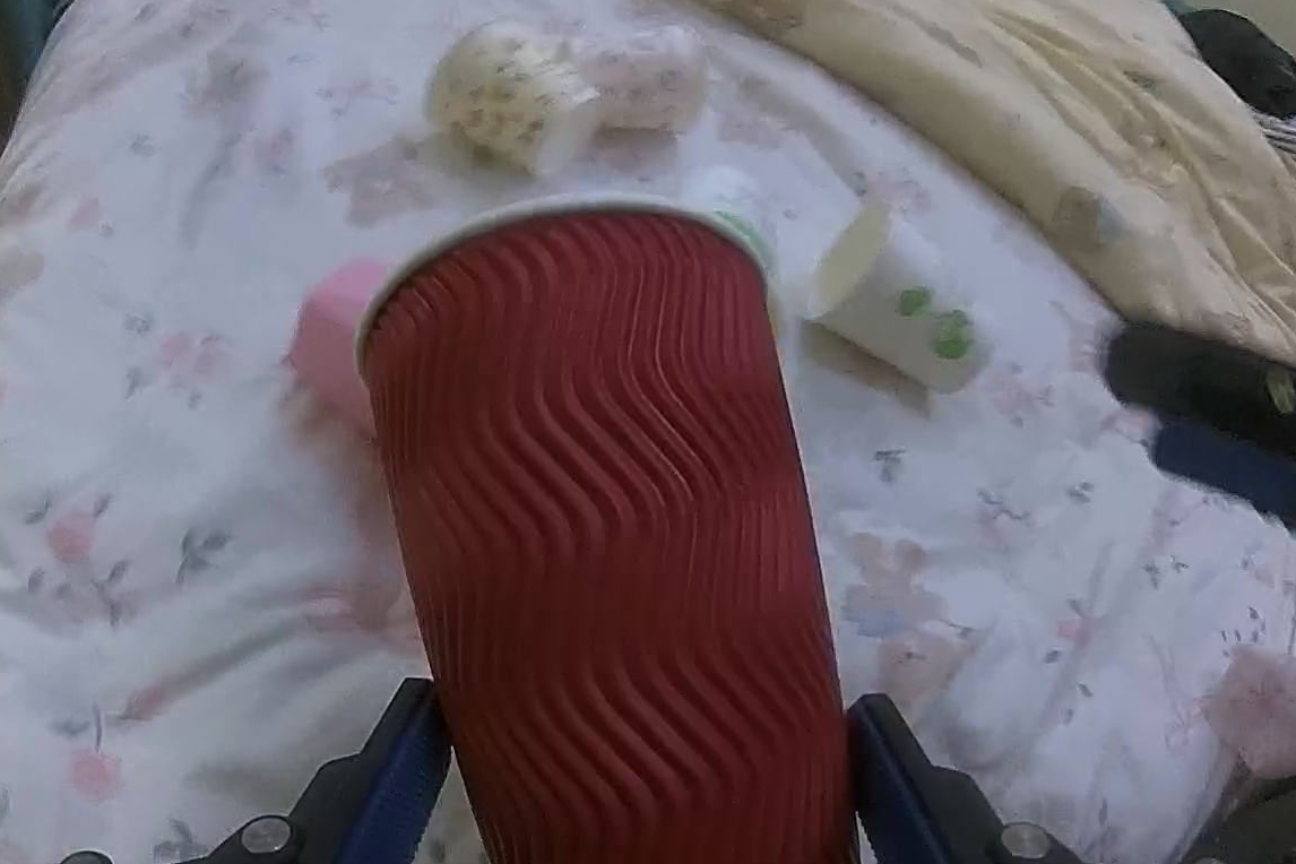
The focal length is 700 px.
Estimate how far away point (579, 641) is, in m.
0.088
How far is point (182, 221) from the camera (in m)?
0.249
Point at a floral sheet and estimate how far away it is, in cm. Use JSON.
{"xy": [166, 598], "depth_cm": 19.1}
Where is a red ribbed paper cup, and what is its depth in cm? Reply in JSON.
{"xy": [587, 446], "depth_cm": 9.0}
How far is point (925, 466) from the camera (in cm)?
30.7
